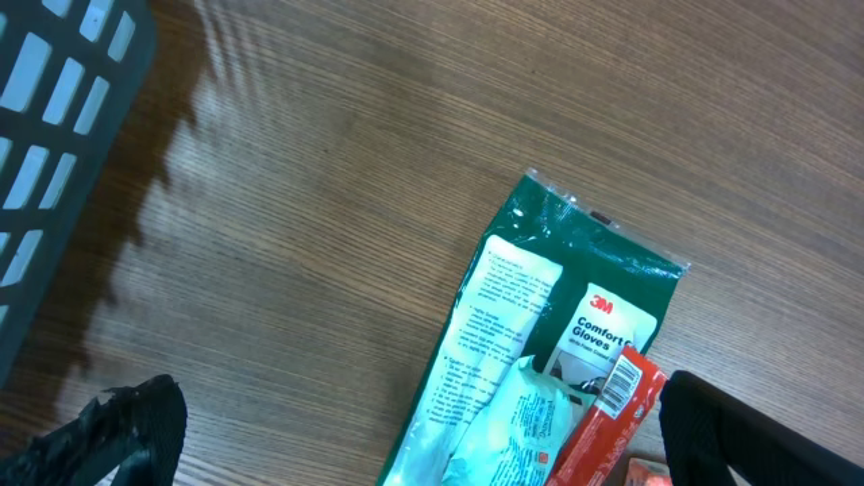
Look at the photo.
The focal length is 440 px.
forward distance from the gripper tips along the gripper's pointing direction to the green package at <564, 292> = 16.0 centimetres
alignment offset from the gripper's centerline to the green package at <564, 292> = 8.2 centimetres right, 7.4 centimetres down
